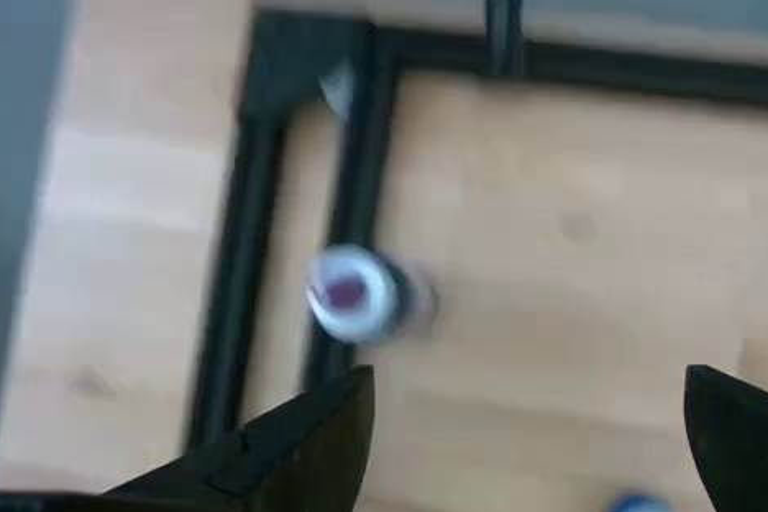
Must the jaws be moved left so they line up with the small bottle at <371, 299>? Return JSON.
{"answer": true}
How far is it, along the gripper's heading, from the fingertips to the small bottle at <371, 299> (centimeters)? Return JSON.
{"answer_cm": 7.3}
